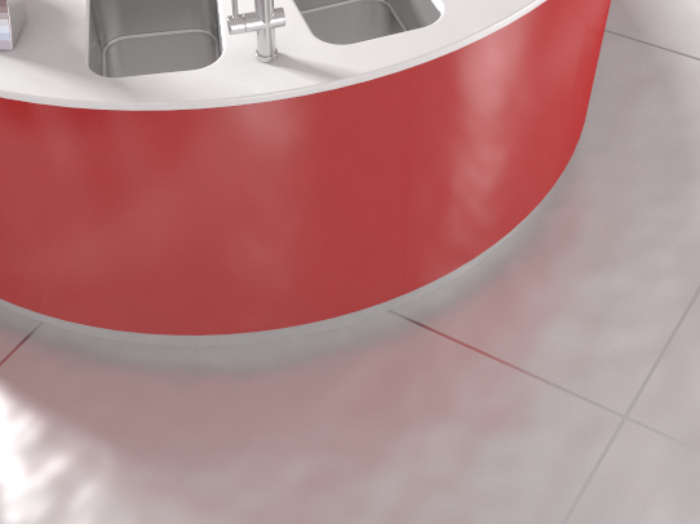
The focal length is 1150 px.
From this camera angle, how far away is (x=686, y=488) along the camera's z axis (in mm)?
2850

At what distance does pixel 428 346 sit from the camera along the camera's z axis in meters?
3.14

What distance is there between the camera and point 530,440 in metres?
2.94

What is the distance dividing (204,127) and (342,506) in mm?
984

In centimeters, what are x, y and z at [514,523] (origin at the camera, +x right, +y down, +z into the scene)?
(39, 63, 277)

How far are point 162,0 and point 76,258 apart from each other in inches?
26.9

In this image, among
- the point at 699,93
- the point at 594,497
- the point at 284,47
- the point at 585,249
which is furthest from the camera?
the point at 699,93

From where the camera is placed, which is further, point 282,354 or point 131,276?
point 282,354

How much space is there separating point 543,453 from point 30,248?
140cm

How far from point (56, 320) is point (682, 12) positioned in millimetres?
2456

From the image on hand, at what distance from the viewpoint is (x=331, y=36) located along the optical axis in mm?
2935

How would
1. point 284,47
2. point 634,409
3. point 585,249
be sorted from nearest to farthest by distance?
point 284,47, point 634,409, point 585,249

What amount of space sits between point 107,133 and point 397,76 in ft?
2.14

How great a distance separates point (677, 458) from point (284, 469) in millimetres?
970

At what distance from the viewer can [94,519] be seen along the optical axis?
2750mm

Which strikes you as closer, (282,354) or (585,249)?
(282,354)

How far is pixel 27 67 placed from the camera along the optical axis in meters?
2.55

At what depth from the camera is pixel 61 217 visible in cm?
276

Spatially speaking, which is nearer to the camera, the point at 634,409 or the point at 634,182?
the point at 634,409

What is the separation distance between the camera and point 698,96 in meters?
3.88

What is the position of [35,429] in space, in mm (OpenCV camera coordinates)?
(-826, 439, 2932)

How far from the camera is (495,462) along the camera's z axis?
9.48 feet

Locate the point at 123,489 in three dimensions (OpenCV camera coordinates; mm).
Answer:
(-567, 572, 2811)
